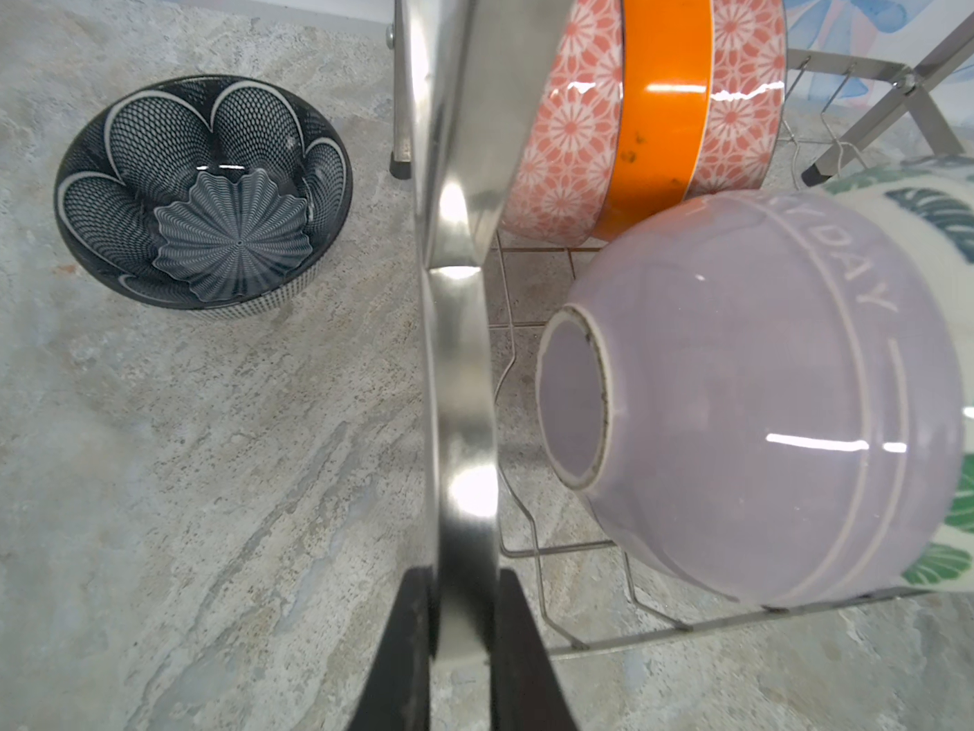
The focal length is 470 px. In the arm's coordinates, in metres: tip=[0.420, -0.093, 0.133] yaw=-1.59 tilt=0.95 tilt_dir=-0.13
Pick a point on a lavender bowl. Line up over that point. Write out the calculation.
Lavender bowl: pixel (750, 404)
Where the gripper would land: (465, 595)
Error right in the picture ≈ 0.061 m
Error up in the picture ≈ 0.034 m
Picture right, in the arm's axes = (cos(yaw), sin(yaw)) = (cos(-1.59), sin(-1.59)) = (-0.019, -1.000)
Picture up, in the arm's axes = (-sin(yaw), cos(yaw)) = (1.000, -0.019)
Move = error right * picture right + error up * picture up = 0.061 * (-0.019, -1.000) + 0.034 * (1.000, -0.019) = (0.033, -0.062) m
New position = tip + move = (0.420, -0.093) + (0.033, -0.062) = (0.453, -0.155) m
Length of the move = sqrt(0.033^2 + (-0.062)^2) = 0.070 m
Lined up before the move (within 0.02 m)? 0.070 >= 0.02, so no
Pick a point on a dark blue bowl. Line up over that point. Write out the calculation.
Dark blue bowl: pixel (203, 195)
Where the gripper would land: (465, 595)
Error right in the picture ≈ -0.119 m
Error up in the picture ≈ 0.168 m
Picture right, in the arm's axes = (cos(yaw), sin(yaw)) = (cos(-1.59), sin(-1.59)) = (-0.019, -1.000)
Picture up, in the arm's axes = (-sin(yaw), cos(yaw)) = (1.000, -0.019)
Move = error right * picture right + error up * picture up = -0.119 * (-0.019, -1.000) + 0.168 * (1.000, -0.019) = (0.170, 0.116) m
New position = tip + move = (0.420, -0.093) + (0.170, 0.116) = (0.590, 0.023) m
Length of the move = sqrt(0.170^2 + 0.116^2) = 0.206 m
Lined up before the move (within 0.02 m)? 0.206 >= 0.02, so no
